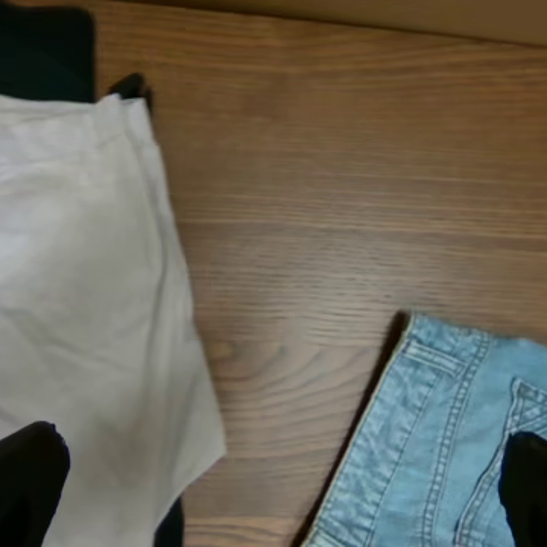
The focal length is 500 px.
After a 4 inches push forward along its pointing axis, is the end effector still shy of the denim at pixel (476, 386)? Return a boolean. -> true
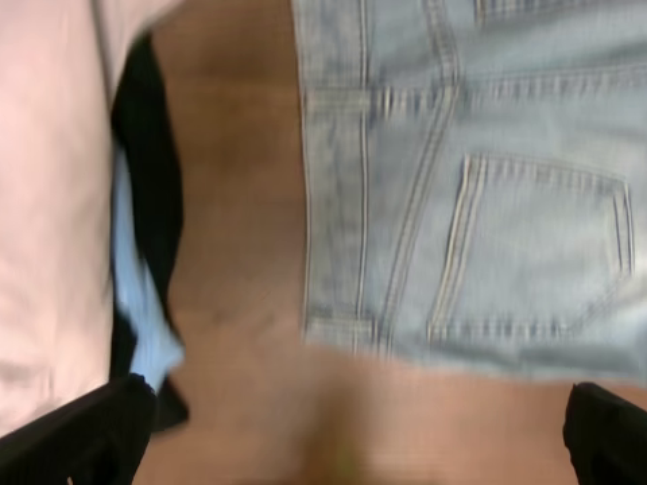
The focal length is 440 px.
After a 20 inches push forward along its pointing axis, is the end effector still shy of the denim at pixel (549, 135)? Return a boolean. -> false
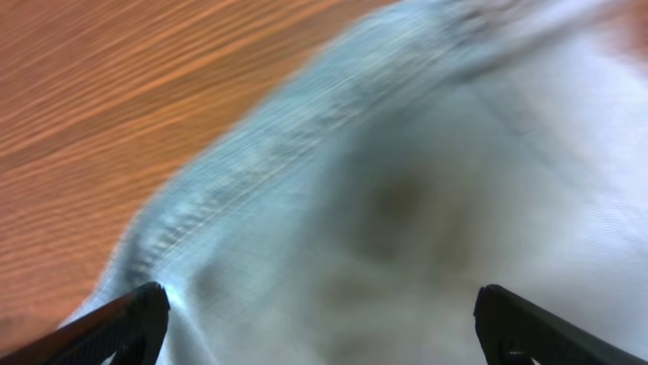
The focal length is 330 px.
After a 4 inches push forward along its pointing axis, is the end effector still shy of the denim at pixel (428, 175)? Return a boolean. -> false
